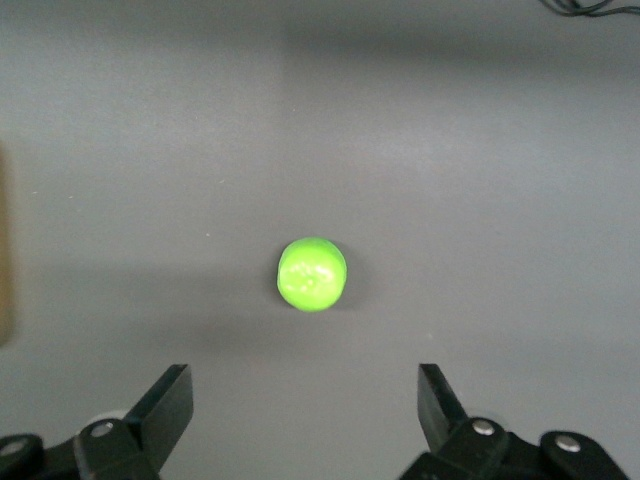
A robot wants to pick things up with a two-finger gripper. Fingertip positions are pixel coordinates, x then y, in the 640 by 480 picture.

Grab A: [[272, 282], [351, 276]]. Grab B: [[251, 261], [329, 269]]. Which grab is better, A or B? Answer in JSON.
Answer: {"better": "A", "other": "finger_hits_object"}

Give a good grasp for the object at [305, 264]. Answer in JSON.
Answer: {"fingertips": [[269, 266], [353, 278]]}

